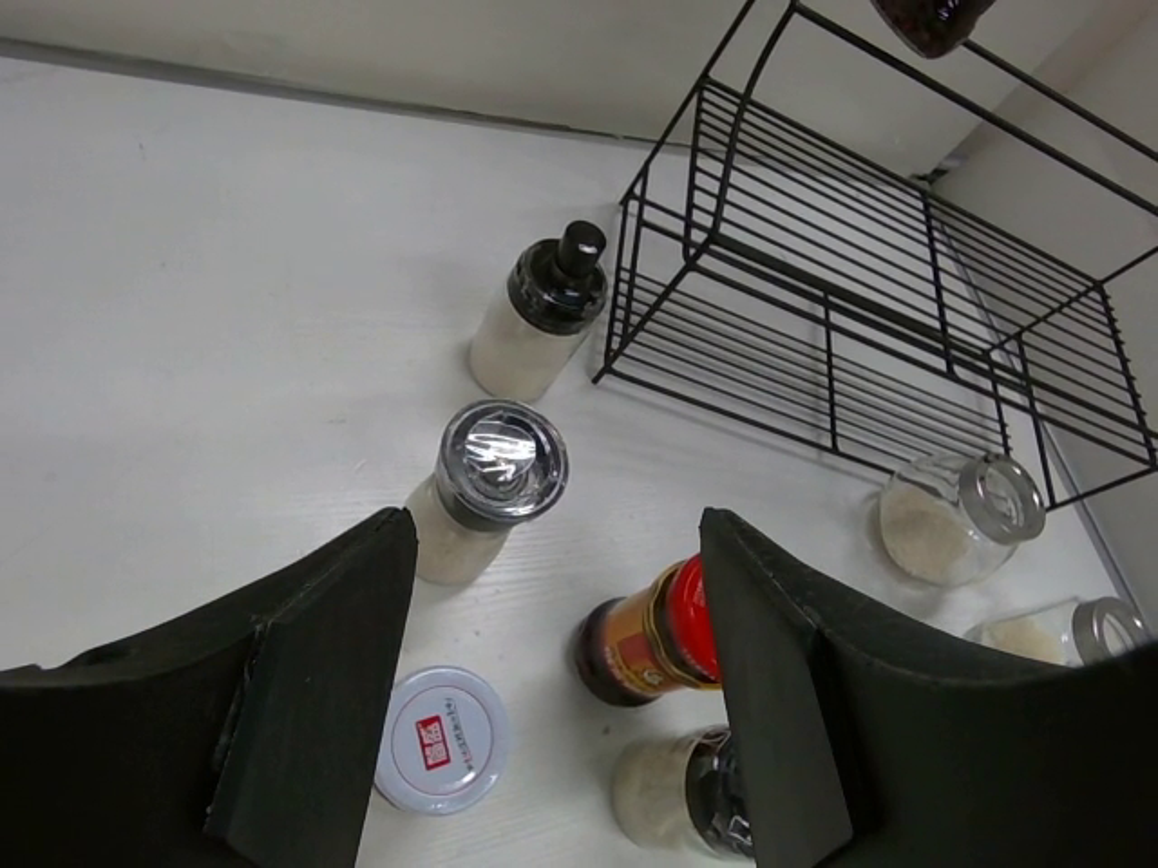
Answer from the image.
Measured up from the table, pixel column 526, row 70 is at 36 mm.
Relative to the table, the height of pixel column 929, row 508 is 64 mm.
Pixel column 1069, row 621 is 87 mm above the table.
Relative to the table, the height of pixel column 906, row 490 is 52 mm.
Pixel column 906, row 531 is 39 mm above the table.
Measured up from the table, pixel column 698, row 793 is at 99 mm.
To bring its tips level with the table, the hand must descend 287 mm.
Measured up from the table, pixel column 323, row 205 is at 0 mm.
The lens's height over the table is 419 mm.
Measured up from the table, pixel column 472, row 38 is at 56 mm.
